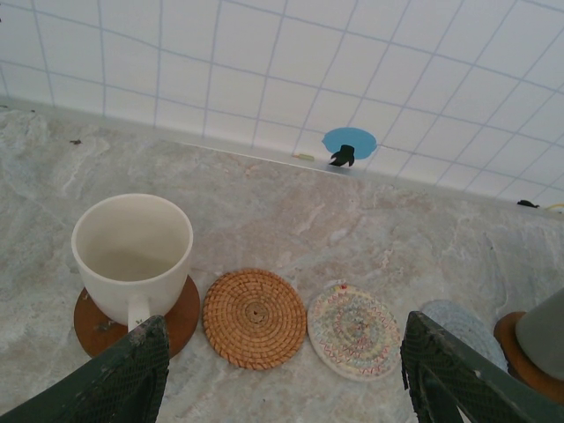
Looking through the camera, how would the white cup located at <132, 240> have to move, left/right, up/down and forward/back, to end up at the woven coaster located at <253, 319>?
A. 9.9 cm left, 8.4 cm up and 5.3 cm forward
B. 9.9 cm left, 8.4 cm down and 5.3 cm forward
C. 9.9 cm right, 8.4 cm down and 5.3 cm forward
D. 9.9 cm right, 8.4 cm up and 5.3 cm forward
C
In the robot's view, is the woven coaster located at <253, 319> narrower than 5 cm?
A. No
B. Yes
A
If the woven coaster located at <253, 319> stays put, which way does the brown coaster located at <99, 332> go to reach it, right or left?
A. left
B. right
B
